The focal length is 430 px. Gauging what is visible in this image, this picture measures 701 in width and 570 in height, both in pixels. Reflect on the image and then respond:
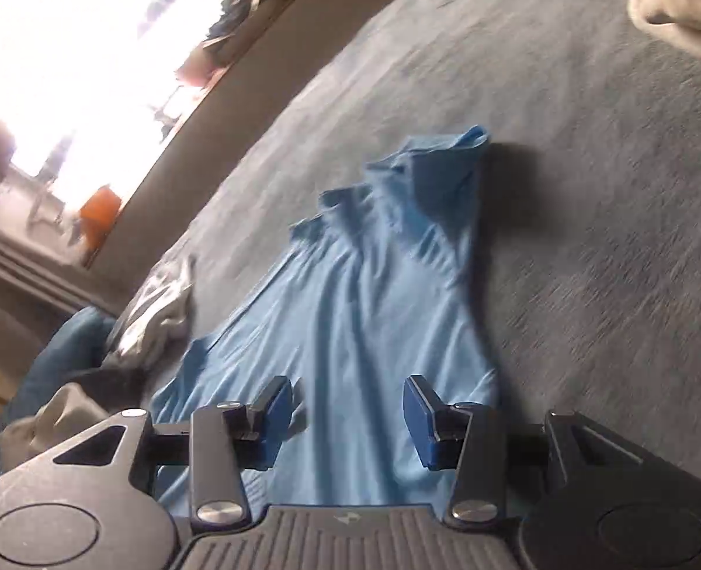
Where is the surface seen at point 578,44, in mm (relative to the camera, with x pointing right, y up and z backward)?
(194, 205, -294)

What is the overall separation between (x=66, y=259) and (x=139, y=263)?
0.36m

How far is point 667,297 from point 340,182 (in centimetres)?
37.1

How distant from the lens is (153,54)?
1.85 metres

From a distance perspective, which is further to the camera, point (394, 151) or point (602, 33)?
point (394, 151)

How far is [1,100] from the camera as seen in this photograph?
172.7 cm

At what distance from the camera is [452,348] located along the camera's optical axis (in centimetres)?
24.6

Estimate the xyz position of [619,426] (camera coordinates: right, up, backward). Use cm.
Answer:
(11.6, -6.1, -15.6)

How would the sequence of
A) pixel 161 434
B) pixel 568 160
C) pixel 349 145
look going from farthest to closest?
pixel 349 145, pixel 568 160, pixel 161 434

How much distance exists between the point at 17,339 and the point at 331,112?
5.482 ft

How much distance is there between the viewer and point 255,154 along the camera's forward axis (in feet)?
2.82

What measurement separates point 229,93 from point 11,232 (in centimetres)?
114.2

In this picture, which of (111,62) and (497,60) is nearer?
(497,60)

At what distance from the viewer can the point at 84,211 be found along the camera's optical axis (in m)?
1.62

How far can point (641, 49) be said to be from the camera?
0.776ft

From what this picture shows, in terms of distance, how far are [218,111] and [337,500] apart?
4.991ft

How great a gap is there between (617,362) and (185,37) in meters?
2.30

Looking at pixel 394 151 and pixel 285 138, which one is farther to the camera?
pixel 285 138

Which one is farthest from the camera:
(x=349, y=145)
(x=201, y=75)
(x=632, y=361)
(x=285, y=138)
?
(x=201, y=75)

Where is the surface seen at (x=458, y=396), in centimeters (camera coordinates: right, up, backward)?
(5.8, -6.0, -22.6)

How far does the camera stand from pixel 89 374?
0.71 metres

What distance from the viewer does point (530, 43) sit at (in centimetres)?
34.4

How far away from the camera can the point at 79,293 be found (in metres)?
1.59
